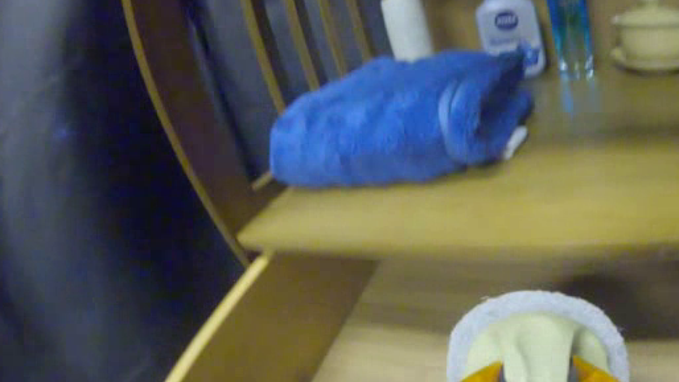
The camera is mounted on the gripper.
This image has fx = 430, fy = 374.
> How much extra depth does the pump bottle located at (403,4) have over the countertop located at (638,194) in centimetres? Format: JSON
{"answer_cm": 22.1}
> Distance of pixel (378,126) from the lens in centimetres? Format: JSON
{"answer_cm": 25.7}
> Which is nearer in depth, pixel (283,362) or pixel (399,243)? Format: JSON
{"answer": "pixel (399,243)"}
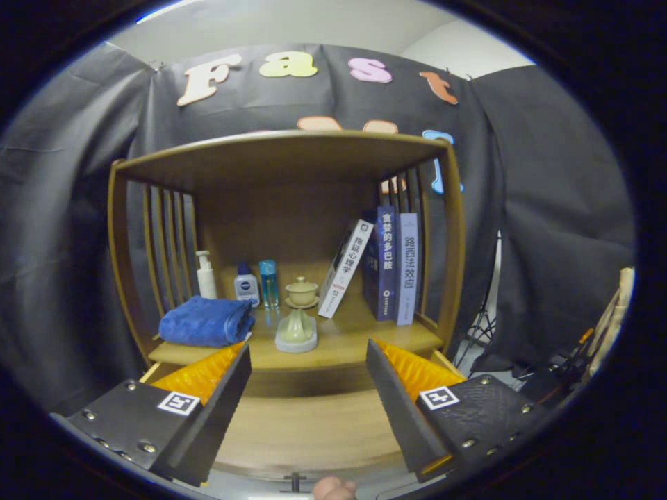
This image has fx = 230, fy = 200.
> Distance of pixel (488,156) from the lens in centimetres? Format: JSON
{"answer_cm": 79.1}
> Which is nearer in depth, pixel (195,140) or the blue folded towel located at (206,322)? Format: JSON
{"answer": "blue folded towel located at (206,322)"}
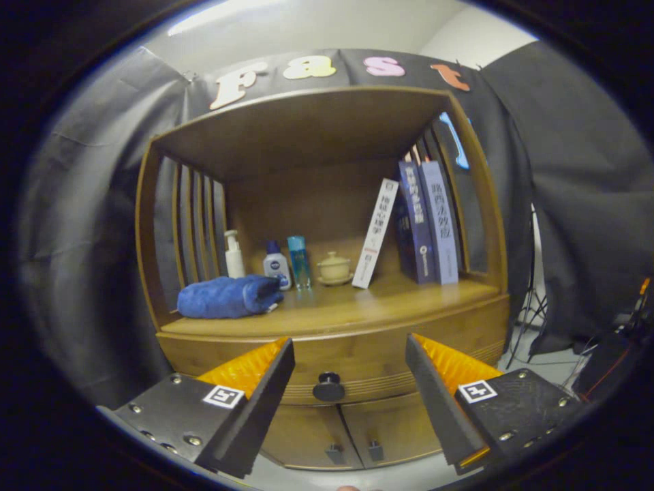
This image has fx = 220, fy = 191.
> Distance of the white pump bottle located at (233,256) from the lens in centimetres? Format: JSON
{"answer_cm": 51.0}
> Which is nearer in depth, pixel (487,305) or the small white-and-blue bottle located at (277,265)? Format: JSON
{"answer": "pixel (487,305)"}
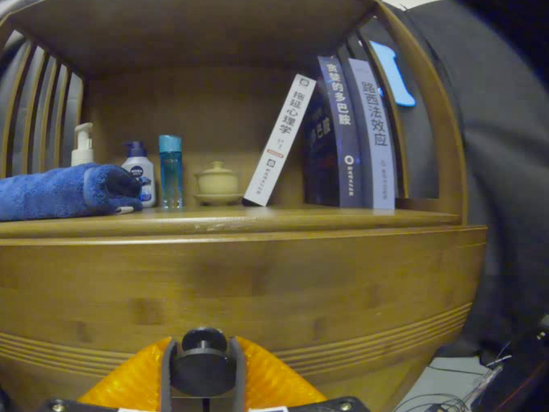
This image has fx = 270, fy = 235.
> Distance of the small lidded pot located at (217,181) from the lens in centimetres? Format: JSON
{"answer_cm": 41.5}
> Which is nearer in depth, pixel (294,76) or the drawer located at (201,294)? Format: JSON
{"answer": "drawer located at (201,294)"}
